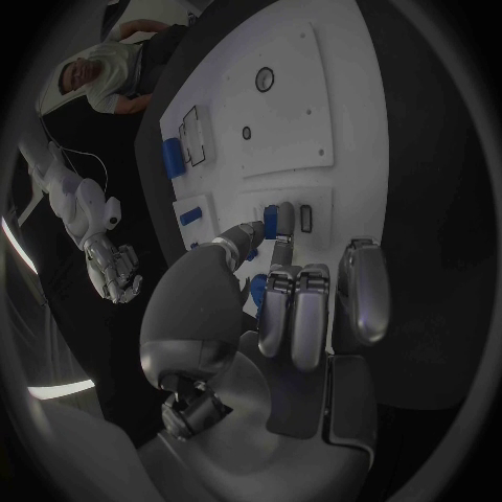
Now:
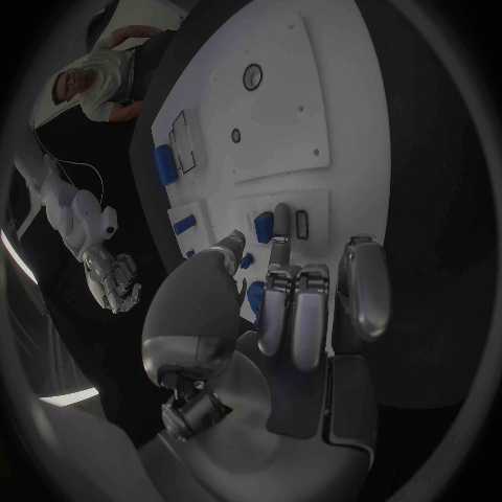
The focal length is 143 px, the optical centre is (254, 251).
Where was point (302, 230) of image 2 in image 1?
[306, 224]
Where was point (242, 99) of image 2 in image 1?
[253, 99]
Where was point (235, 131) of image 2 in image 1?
[246, 128]
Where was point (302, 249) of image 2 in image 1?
[305, 242]
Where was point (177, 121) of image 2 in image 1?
[188, 116]
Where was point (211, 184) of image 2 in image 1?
[219, 178]
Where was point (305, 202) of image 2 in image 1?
[310, 198]
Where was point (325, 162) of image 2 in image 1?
[329, 161]
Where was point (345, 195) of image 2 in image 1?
[347, 192]
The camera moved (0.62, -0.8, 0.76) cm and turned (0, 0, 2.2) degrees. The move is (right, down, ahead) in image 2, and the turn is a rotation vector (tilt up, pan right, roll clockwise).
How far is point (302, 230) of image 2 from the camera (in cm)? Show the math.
In image 1: (306, 224)
Lens distortion: small
Without the rotation = (306, 224) rotated by (0, 0, -2.2) degrees = (305, 222)
Parallax in y = 222 - 230 = -8 px, too small to triangulate
Depth ≈ 13.1 cm
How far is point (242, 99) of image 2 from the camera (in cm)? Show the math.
In image 1: (253, 99)
Lens distortion: small
Without the rotation = (253, 99) rotated by (0, 0, -2.2) degrees = (247, 99)
Parallax in x = 247 - 242 = 5 px, too small to triangulate
Depth ≈ 10.8 cm
